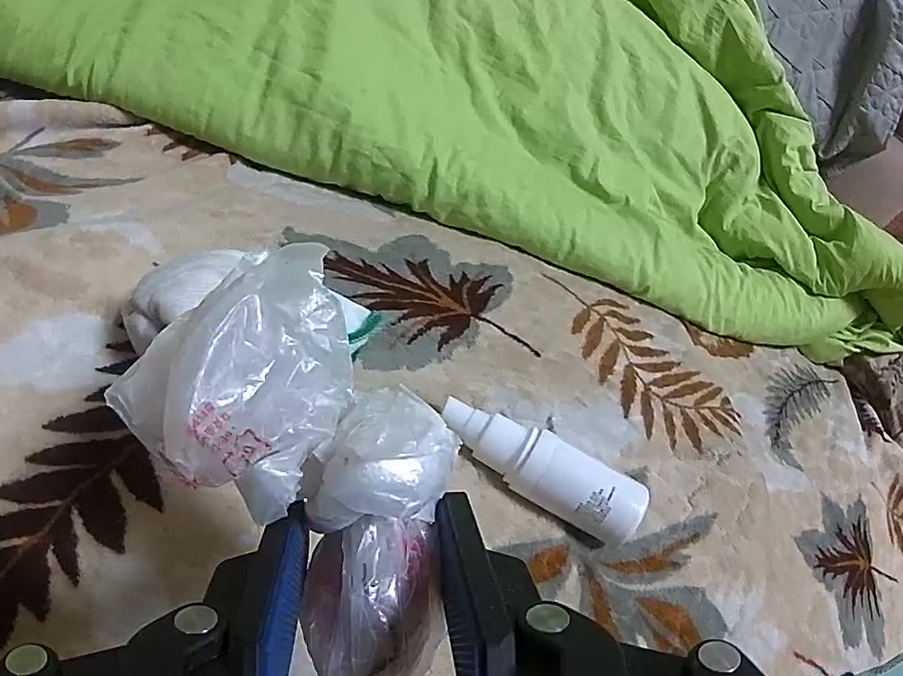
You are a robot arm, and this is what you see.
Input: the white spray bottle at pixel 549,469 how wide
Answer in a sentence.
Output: It's about 2.9 cm across.
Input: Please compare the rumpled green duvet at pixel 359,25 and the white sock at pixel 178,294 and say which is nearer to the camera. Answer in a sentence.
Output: The nearer one is the white sock.
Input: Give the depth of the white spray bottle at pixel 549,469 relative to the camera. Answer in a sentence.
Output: That's 22.0 cm.
